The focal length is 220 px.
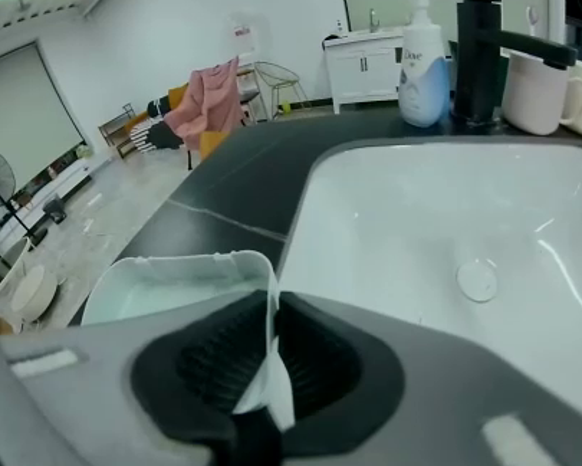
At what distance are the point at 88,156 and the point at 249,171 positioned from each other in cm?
433.9

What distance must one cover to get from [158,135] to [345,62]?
2.711 metres

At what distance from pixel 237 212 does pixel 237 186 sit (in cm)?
4.8

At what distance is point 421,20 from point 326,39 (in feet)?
7.165

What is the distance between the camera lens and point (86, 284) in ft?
4.076

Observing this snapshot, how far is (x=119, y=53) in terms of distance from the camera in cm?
223.0

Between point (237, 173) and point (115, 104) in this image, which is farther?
point (115, 104)

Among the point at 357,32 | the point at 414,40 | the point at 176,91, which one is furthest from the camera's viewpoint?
the point at 176,91

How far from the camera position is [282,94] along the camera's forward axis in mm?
2398

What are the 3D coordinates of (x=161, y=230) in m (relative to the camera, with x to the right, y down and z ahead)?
(-0.147, 0.002, 0.226)

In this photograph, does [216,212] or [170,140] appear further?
[170,140]

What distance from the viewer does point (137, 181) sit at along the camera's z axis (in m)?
2.186

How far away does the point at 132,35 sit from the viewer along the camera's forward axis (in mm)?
1973

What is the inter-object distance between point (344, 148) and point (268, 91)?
2484 mm

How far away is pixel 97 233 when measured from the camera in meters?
1.642

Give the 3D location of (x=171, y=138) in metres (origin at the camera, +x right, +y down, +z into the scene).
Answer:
(-1.677, -1.264, 2.568)

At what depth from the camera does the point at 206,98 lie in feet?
5.896

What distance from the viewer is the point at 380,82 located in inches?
66.58

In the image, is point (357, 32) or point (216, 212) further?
point (357, 32)

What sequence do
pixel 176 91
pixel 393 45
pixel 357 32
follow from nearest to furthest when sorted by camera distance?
pixel 393 45
pixel 357 32
pixel 176 91

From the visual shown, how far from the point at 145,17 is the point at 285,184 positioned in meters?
3.951

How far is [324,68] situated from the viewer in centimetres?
206.2

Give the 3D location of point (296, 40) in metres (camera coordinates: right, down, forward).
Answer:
(0.103, -2.173, 1.879)
